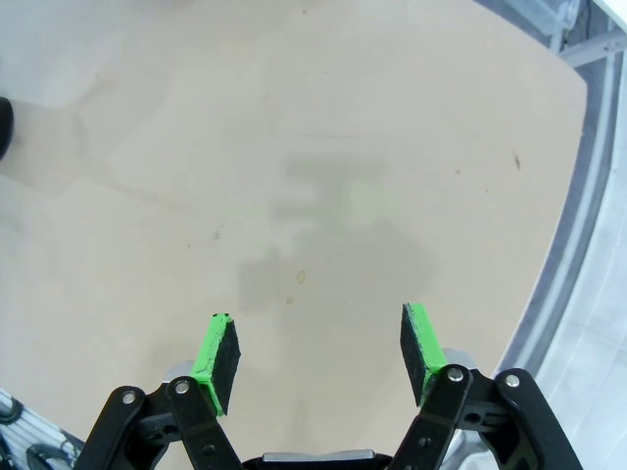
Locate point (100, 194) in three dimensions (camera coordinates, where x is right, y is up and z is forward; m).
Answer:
(-0.191, 0.043, 0.276)

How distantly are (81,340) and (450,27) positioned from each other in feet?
1.55

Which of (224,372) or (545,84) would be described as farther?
(545,84)

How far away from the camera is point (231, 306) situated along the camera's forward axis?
300 mm

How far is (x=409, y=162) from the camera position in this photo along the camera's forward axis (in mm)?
294

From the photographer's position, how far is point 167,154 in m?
0.28

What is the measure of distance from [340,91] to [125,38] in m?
0.21

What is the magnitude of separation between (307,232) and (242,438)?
0.731 ft

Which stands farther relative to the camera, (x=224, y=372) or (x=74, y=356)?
(x=74, y=356)

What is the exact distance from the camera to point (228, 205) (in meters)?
0.29

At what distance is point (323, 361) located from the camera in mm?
315

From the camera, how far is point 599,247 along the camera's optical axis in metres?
0.99

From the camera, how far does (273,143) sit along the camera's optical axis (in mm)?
283

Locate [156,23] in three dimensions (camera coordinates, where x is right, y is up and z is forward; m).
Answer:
(-0.144, 0.200, 0.257)

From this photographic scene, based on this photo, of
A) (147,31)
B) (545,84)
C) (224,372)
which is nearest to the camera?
(224,372)

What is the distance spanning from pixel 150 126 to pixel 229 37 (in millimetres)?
103

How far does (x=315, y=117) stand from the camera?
11.12 inches

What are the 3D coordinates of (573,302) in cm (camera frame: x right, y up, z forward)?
(92.3, -21.4, 101.2)

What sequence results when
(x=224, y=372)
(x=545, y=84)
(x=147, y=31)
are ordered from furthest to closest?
(x=545, y=84), (x=147, y=31), (x=224, y=372)

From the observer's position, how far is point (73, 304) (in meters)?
0.29

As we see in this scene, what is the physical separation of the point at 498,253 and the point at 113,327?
37.8 cm

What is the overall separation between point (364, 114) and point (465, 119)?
96mm
